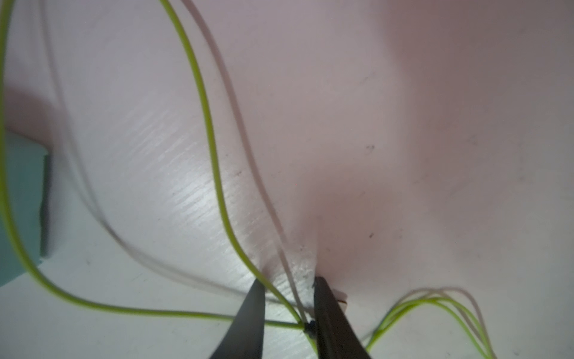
Work out whether the point at (345, 309) or the point at (520, 125) is the more distant one. Reply in plain English.
=> In terms of distance to the camera, between the point at (345, 309) and the point at (520, 125) the larger belongs to the point at (345, 309).
How far off is the point at (469, 329) from whoever took this picture? Reply in plain English.
=> The point at (469, 329) is at a depth of 3.9 in.
the depth at the point at (418, 271)? Reply in plain English.
=> Seen from the camera, the point at (418, 271) lies at a depth of 3.6 in.
How far is the point at (412, 275) to the point at (520, 125)? Reply in plain English.
=> Taking depth into account, the point at (412, 275) and the point at (520, 125) are 2.7 in apart.
Relative to the camera, is the point at (412, 275) farther off than the point at (437, 38)? Answer yes or no.
=> Yes
Camera-to-point at (417, 302) range? Reply in plain English.
=> From the lens, the point at (417, 302) is about 3.7 in away.
